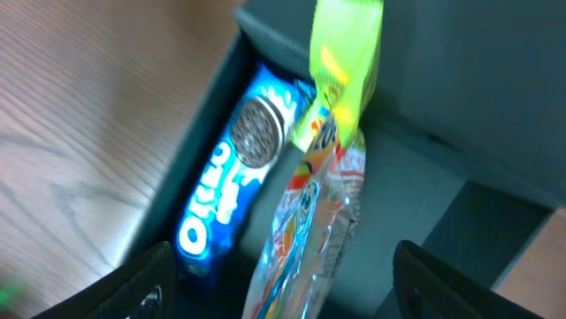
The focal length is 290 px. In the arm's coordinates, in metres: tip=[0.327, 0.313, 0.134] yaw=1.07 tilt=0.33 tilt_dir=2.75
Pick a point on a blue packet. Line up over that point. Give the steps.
Blue packet: pixel (274, 103)
Going straight down, the gripper lands at: (288, 182)
Offset right in the picture: about -0.008 m
Offset up in the picture: about 0.061 m
Picture right, in the arm's axes = (cos(yaw), sin(yaw)) = (cos(1.07), sin(1.07)) = (0.480, 0.877)
Picture up, in the arm's axes = (-sin(yaw), cos(yaw)) = (-0.877, 0.480)
Move = offset right * picture right + offset up * picture up = -0.008 * (0.480, 0.877) + 0.061 * (-0.877, 0.480) = (-0.057, 0.022) m
Goal = tip + move = (0.327, 0.313) + (-0.057, 0.022) = (0.270, 0.335) m
Length of the move = sqrt((-0.057)^2 + 0.022^2) = 0.061 m
Lined up before moving (within 0.02 m)? 0.061 >= 0.02, so no
